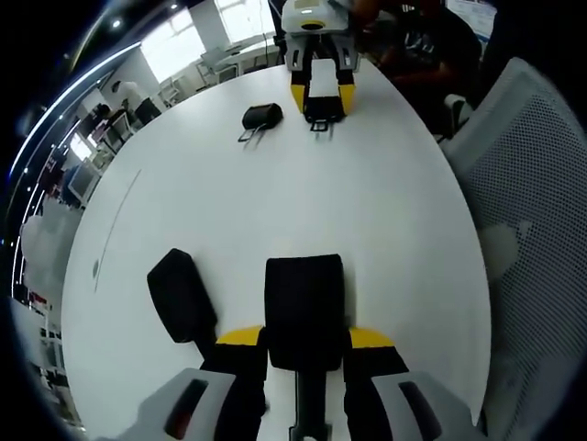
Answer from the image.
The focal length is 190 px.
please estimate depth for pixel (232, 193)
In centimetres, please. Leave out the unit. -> 19.0
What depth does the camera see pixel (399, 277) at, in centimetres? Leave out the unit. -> 12.6
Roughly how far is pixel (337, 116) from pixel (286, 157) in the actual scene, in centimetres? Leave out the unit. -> 9.3
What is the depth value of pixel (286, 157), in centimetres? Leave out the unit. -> 19.7
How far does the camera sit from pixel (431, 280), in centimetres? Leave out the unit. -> 11.9
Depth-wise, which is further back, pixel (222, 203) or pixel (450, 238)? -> pixel (222, 203)
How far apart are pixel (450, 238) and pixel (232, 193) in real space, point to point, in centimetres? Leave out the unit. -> 21.0
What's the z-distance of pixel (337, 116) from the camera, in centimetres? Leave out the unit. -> 21.2
